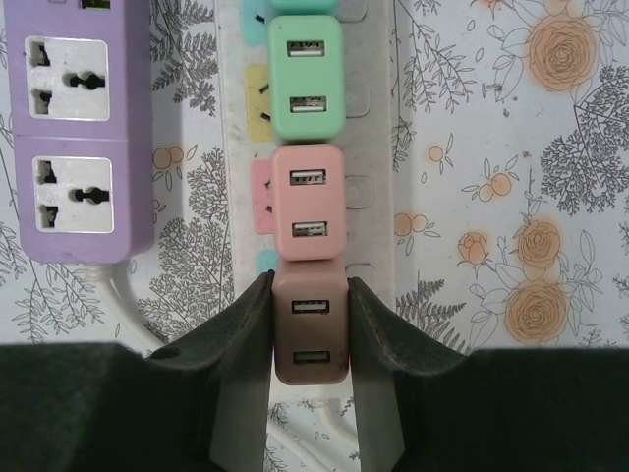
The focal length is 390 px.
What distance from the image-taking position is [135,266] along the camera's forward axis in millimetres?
207

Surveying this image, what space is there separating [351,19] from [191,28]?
82 millimetres

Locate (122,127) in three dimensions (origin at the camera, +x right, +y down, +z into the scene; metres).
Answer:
(-0.086, -0.047, 0.169)

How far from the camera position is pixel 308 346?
5.09 inches

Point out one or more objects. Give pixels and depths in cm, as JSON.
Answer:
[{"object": "brown plug", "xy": [312, 339], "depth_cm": 12.9}]

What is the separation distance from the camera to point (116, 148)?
0.170 m

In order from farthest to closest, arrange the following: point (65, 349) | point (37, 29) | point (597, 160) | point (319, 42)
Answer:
point (597, 160), point (37, 29), point (319, 42), point (65, 349)

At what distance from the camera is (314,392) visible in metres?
0.202

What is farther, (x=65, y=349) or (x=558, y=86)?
(x=558, y=86)

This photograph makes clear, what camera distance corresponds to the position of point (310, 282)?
0.127 m

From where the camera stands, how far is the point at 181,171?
0.665ft

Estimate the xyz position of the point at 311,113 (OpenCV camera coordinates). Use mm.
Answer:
(-2, -41, 130)

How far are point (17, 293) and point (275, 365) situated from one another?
0.163m

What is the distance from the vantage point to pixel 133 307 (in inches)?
8.23

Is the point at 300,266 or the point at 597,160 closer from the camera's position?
the point at 300,266

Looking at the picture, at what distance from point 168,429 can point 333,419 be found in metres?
0.201

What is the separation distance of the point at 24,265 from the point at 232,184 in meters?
0.125

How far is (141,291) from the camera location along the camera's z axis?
20.9 centimetres
